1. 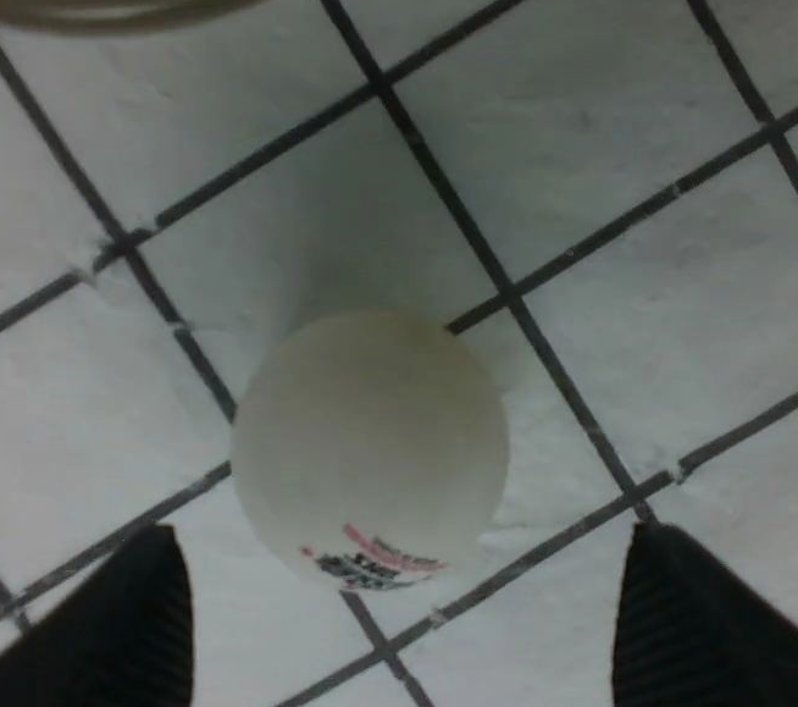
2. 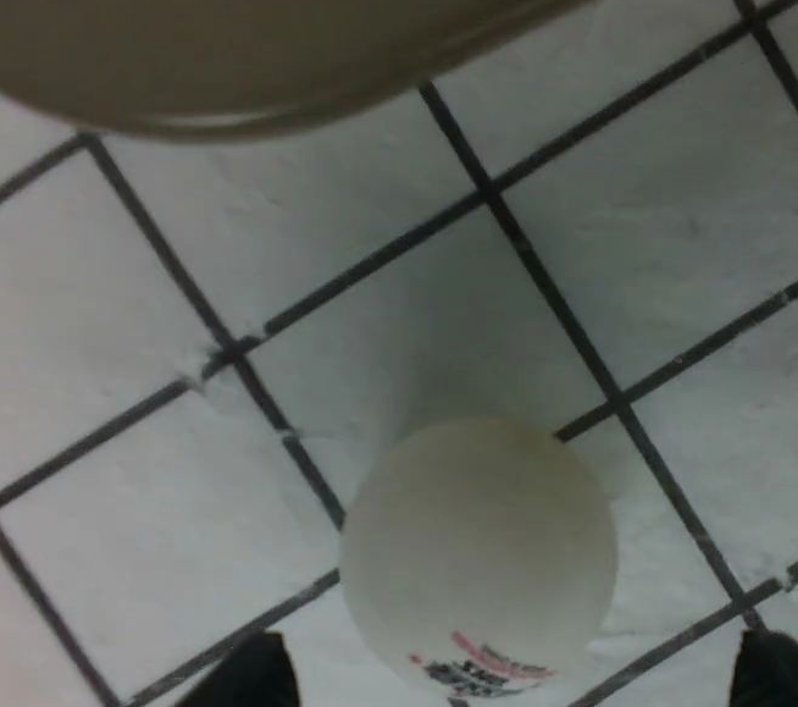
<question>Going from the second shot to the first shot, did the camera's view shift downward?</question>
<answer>yes</answer>
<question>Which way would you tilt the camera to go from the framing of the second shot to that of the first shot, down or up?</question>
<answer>down</answer>
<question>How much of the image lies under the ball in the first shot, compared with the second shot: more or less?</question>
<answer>more</answer>
